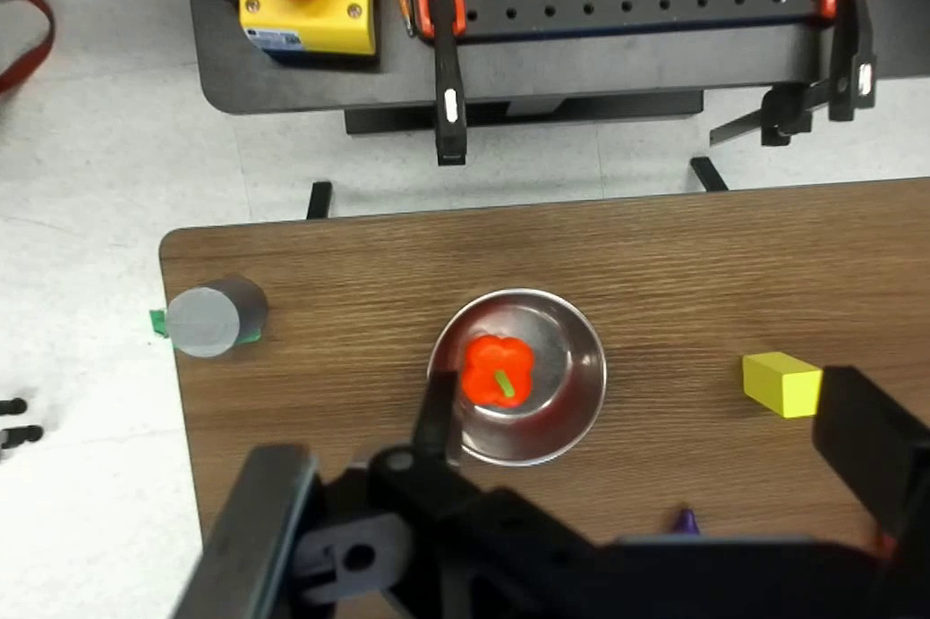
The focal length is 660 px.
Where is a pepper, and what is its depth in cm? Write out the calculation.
Pixel: (498, 356)
Edges: (494, 405), (500, 337)
Span in the image = √((500 - 494)² + (405 - 337)²) = 68 px
Real span ≈ 4.6 cm
Distance = focal length · real span / span in the image = 660 · 4.6 / 68 = 44.6 cm
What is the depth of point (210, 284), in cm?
40.4
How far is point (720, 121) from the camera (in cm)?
113.2
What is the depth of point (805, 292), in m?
0.48
